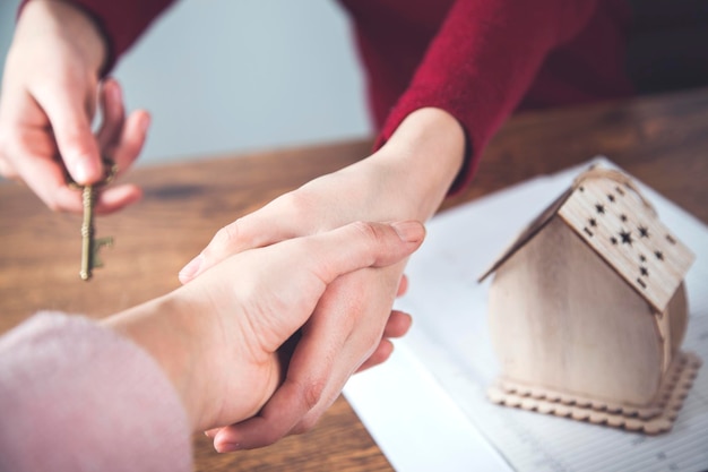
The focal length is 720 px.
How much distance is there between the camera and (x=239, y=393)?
349 mm

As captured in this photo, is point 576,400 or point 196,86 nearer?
point 576,400

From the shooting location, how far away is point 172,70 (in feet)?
5.38

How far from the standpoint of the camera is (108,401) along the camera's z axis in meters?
0.28

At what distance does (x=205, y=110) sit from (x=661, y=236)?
4.35 ft

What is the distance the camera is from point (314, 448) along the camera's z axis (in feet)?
1.42

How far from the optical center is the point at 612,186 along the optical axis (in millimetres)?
430

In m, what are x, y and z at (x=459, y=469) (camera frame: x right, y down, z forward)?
(0.06, 0.13, 0.41)

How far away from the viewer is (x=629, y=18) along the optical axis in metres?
0.89

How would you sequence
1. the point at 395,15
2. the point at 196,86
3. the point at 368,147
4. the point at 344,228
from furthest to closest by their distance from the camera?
the point at 196,86 → the point at 395,15 → the point at 368,147 → the point at 344,228

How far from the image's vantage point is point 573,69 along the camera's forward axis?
0.84 meters

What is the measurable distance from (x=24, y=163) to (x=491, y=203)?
0.38 m

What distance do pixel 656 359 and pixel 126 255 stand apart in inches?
15.6

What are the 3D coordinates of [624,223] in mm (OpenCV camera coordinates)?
(156, -7, 417)

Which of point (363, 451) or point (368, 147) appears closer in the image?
point (363, 451)

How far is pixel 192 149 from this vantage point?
1.59 metres

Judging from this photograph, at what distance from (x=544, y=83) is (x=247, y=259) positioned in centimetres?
57

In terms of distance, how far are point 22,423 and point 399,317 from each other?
0.78 feet

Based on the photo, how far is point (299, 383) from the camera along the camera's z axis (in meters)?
0.36

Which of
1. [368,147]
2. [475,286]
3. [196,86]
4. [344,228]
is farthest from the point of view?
[196,86]

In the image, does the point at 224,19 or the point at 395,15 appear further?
the point at 224,19

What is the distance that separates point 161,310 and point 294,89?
1.37 metres

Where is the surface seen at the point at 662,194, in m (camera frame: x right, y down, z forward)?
(0.26, -0.04, 0.60)
